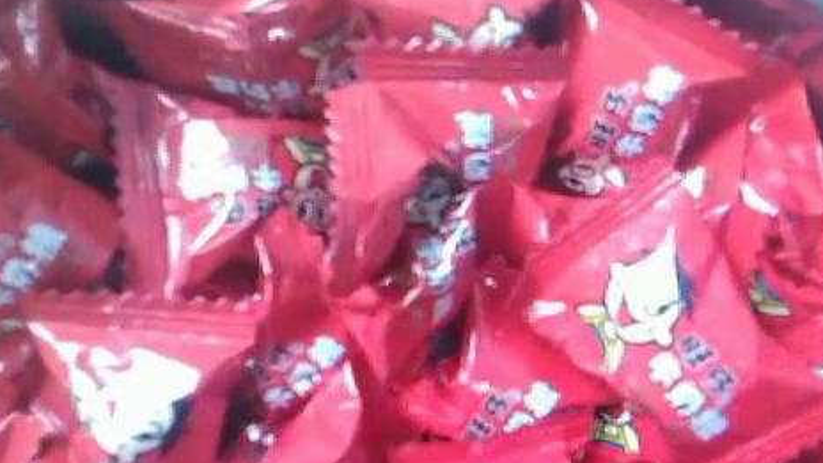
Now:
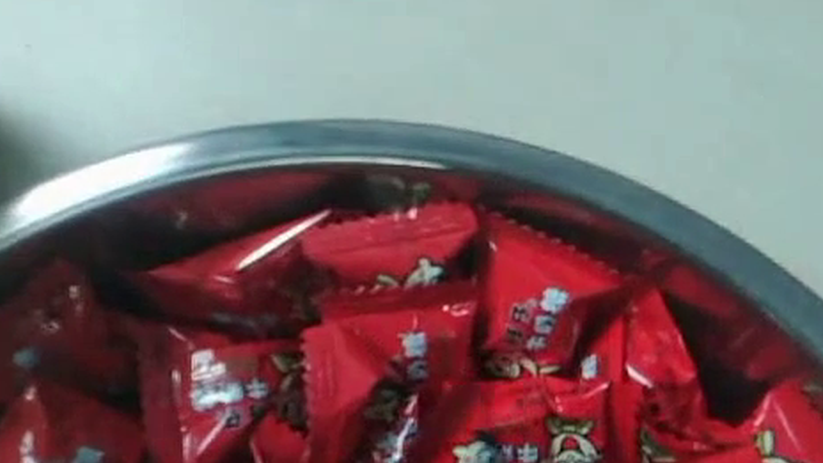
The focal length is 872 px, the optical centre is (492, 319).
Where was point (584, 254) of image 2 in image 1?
[712, 20]
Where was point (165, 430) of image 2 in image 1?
[148, 220]
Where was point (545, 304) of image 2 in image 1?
[650, 90]
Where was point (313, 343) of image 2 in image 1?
[343, 108]
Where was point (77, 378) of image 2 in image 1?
[31, 136]
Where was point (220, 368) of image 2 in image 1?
[220, 147]
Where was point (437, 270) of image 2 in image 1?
[513, 27]
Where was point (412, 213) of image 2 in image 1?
out of view
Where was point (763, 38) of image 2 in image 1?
out of view
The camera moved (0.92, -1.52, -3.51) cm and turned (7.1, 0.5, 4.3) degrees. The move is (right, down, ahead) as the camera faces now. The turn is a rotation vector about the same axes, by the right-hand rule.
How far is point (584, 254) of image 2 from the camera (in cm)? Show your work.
Same point in image 1: (712, 20)
Lens distortion: small
With the camera's turn undone = (712, 20) rotated by (-7.1, -0.5, -4.3) degrees = (678, 122)
Parallax in y = 122 − 254 = -132 px
Pixels from centre = 122 − 319 = -197 px
Depth = (focal length × move down − pixels from centre × move ahead) / parallax = (872 × (-1.52) − (-197) × (-3.51)) / (-132) = (-1325.44 − 691.47) / (-132) = -2016.91 / (-132) = 15.3 cm
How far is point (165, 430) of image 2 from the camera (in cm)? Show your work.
Same point in image 1: (148, 220)
Lens distortion: small
With the camera's turn undone = (148, 220) rotated by (-7.1, -0.5, -4.3) degrees = (138, 355)
Parallax in y = 355 − 430 = -75 px
Pixels from centre = 355 − 319 = 36 px
Depth = (focal length × move down − pixels from centre × move ahead) / parallax = (872 × (-1.52) − 36 × (-3.51)) / (-75) = (-1325.44 − (-126.36)) / (-75) = -1199.08 / (-75) = 16.0 cm
